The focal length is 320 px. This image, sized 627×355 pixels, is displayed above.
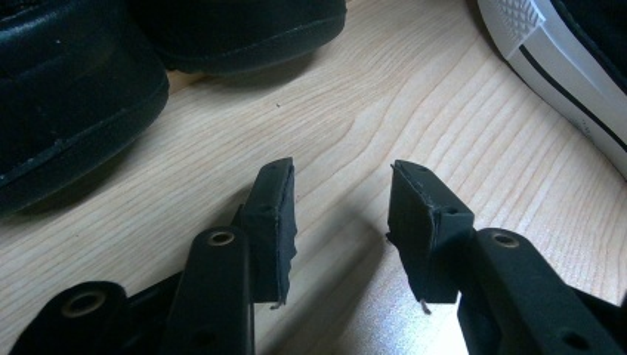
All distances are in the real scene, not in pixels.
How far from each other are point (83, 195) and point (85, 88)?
0.147 feet

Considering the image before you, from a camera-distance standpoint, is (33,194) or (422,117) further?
(422,117)

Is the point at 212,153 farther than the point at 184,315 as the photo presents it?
Yes

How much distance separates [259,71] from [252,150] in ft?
0.138

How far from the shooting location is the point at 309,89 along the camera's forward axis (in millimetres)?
142

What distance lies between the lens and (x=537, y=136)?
151mm

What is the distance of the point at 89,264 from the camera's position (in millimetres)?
93

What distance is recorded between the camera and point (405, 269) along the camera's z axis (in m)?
0.085

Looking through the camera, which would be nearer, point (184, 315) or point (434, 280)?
point (184, 315)

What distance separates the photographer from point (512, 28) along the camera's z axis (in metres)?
0.155

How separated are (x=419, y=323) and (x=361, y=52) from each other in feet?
0.407

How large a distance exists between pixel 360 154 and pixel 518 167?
2.81 inches

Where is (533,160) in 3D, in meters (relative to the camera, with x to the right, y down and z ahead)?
(0.098, -0.008, 0.143)

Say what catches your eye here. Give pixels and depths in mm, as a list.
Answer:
- table [414, 95]: 151 mm

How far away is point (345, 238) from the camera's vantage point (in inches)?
4.33

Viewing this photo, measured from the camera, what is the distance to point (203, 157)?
11.6 centimetres

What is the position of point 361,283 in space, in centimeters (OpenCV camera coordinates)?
(1.5, 3.4, 10.3)

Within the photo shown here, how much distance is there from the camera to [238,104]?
131 mm
